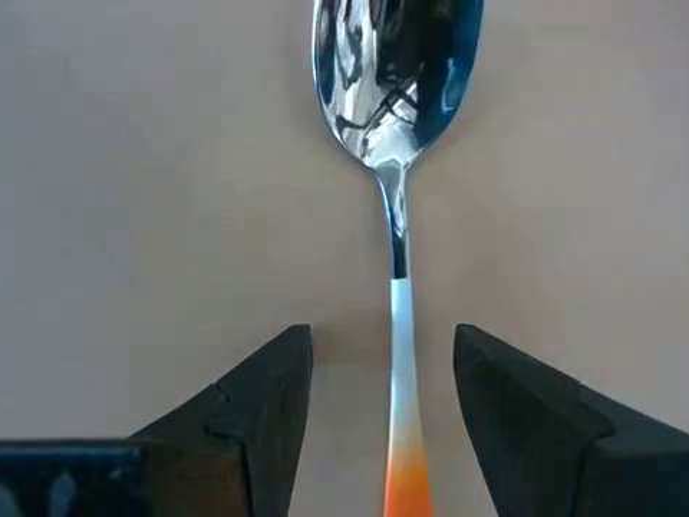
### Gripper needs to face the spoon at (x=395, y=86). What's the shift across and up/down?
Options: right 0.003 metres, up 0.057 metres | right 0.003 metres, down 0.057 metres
right 0.003 metres, up 0.057 metres

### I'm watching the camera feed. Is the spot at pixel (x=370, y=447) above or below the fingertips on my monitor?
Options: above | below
below

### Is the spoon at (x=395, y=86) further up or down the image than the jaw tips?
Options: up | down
up

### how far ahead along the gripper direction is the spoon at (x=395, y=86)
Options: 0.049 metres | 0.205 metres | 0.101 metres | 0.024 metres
0.024 metres

